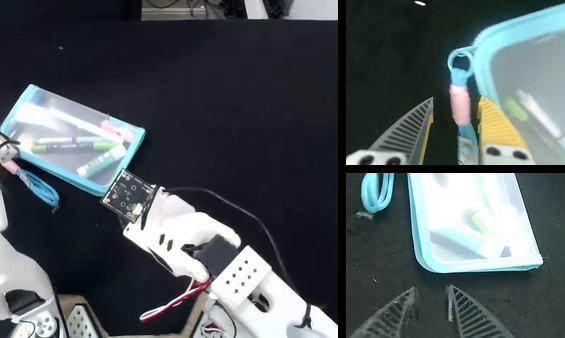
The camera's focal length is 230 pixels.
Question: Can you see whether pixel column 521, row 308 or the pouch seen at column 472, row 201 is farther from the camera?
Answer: pouch seen at column 472, row 201

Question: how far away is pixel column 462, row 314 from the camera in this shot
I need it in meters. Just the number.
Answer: 0.111

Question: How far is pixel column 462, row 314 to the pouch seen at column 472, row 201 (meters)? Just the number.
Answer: 0.195

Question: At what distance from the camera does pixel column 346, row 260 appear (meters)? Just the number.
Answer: 0.208

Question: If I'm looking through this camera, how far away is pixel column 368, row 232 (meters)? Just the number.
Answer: 0.227

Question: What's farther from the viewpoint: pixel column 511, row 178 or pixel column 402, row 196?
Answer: pixel column 511, row 178

